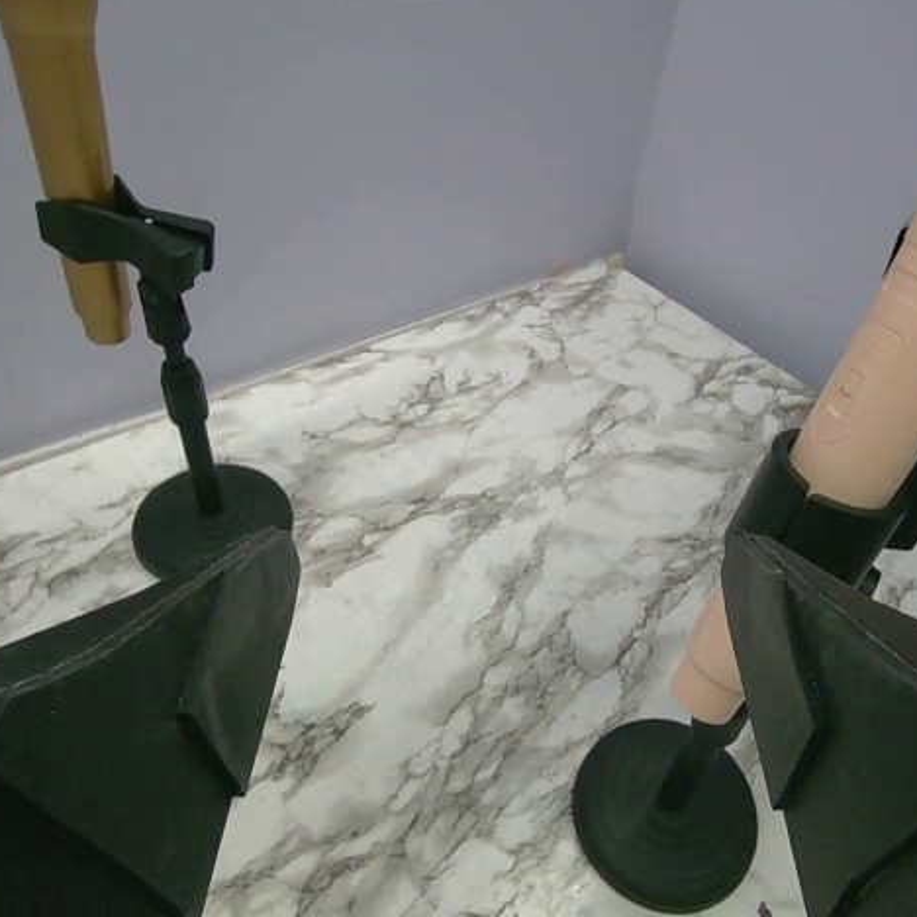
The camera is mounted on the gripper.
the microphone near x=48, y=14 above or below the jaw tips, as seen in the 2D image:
above
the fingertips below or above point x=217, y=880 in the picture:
above
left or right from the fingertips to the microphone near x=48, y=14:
left
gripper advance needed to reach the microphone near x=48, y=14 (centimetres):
27.1
